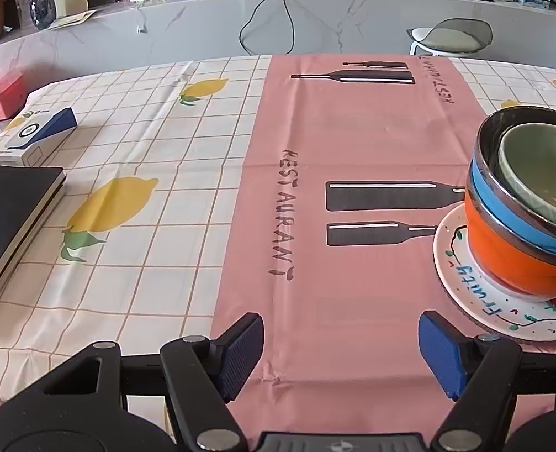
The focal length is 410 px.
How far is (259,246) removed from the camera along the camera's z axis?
1.108 feet

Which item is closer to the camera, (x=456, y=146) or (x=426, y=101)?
(x=456, y=146)

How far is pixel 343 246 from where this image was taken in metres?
0.33

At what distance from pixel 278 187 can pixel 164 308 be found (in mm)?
159

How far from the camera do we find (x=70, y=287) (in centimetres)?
32.2

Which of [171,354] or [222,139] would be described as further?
[222,139]

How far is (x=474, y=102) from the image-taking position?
49.1 centimetres

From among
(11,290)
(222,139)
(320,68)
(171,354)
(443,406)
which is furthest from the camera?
(320,68)

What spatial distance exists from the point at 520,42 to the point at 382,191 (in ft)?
5.02

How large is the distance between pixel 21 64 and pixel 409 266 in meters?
2.06

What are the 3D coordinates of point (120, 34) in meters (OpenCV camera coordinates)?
(-0.696, -0.795, 1.528)

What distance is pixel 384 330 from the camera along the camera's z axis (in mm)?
268

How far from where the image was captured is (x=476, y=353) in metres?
0.10

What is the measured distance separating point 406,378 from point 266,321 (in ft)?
0.34

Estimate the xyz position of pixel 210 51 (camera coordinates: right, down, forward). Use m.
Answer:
(-0.294, -0.707, 1.574)

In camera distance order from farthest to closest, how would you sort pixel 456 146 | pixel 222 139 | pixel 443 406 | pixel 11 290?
1. pixel 222 139
2. pixel 456 146
3. pixel 11 290
4. pixel 443 406

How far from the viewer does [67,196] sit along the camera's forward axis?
41.4 cm

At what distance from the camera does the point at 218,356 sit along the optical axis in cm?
10.3

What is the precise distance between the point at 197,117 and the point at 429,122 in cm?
28.5

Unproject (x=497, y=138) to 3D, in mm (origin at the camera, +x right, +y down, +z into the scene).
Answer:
(140, -57, 234)

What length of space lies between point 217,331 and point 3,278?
0.23 meters

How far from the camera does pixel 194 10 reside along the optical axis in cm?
145.9

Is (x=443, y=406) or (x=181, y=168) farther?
(x=181, y=168)
